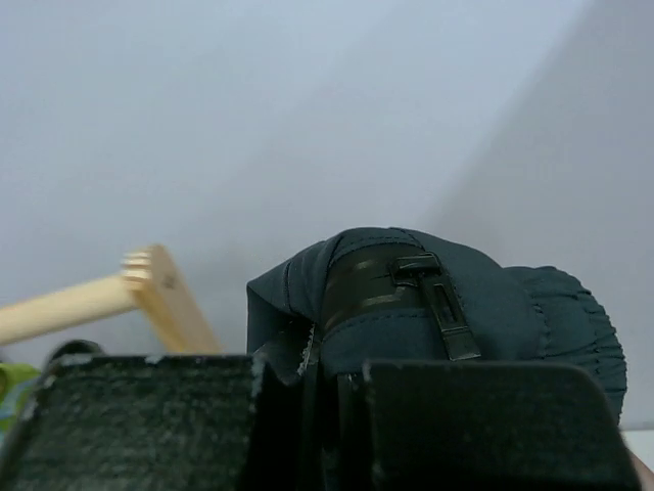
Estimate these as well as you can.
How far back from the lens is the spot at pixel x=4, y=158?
0.315 meters.
